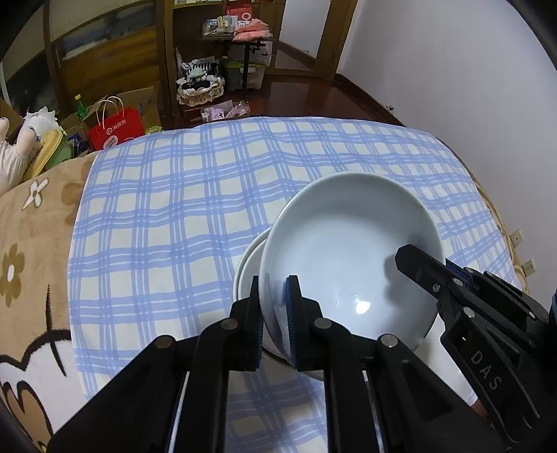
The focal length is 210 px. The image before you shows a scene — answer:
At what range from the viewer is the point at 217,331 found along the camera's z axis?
73mm

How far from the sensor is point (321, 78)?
1741 millimetres

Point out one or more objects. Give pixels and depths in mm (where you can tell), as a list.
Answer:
- smaller white bowl (245,264)
- pale blue bowl (352,251): 141 mm
- blue-and-white checked cloth (216,194): 272 mm
- tan flower-print blanket (31,237)
- red paper bag (116,127): 592 mm

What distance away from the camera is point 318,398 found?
158 mm

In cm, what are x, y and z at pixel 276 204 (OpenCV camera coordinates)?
(0.1, -2.9, 26.6)

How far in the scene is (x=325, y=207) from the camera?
0.123 meters

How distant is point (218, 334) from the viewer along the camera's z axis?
72mm

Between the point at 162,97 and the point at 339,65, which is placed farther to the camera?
the point at 339,65

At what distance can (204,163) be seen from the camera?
11.74 inches

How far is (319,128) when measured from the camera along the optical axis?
36.5 cm

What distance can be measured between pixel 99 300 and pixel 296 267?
219 mm

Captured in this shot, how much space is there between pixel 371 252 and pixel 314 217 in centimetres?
5.3

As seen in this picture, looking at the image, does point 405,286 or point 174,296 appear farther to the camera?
point 174,296

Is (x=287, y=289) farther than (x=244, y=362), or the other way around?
(x=287, y=289)

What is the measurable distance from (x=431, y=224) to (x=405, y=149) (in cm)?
37.5

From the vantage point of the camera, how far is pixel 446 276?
0.089 metres

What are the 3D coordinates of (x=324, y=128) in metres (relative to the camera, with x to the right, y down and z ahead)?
(0.092, -0.187, 0.369)

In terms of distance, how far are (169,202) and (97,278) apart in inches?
5.40
